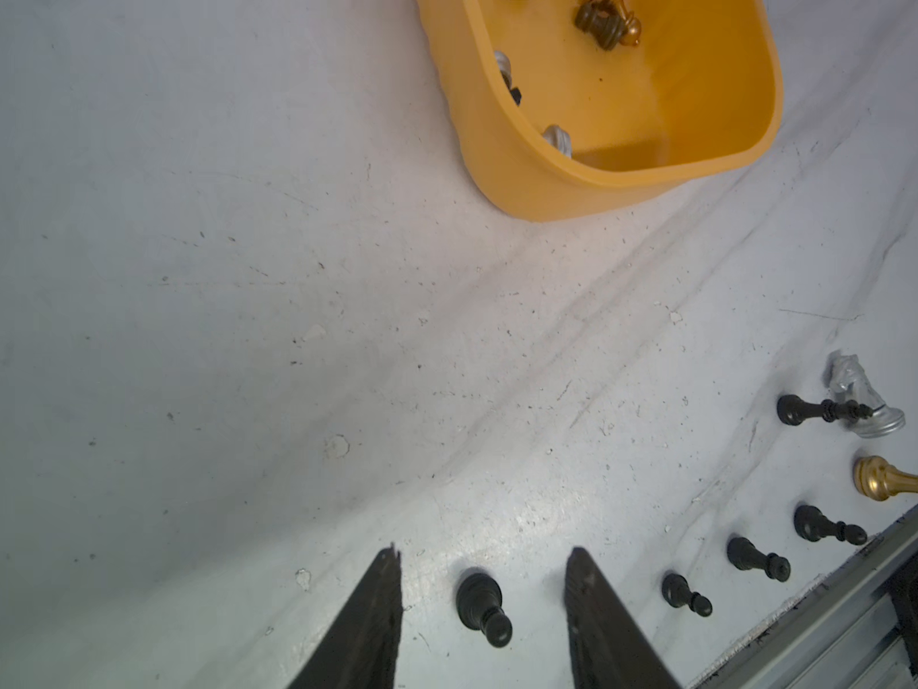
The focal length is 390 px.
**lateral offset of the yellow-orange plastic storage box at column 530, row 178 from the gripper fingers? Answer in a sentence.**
The side-to-side move that centers the gripper on the yellow-orange plastic storage box at column 530, row 178 is 24 mm right.

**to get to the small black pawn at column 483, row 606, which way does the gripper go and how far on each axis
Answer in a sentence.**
To touch the small black pawn at column 483, row 606, the robot must shift its gripper 5 mm right, 79 mm down and 37 mm forward.

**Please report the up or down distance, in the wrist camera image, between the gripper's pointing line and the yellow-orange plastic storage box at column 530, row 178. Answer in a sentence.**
In the wrist camera image, the vertical offset of the yellow-orange plastic storage box at column 530, row 178 from the gripper's pointing line is 73 mm up.

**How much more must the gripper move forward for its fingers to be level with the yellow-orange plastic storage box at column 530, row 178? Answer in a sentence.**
Looking down the gripper's axis, the fingertips are behind the yellow-orange plastic storage box at column 530, row 178 by 106 mm.

